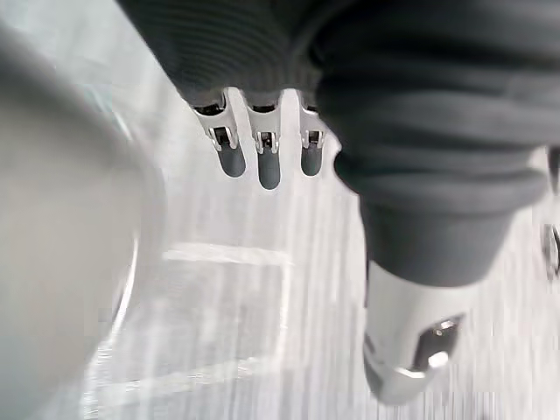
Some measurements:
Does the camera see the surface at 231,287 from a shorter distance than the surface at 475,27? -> No.
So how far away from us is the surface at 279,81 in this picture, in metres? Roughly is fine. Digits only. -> 0.07
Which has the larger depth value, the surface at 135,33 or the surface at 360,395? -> surface at 360,395
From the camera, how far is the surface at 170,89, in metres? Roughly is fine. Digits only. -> 0.56
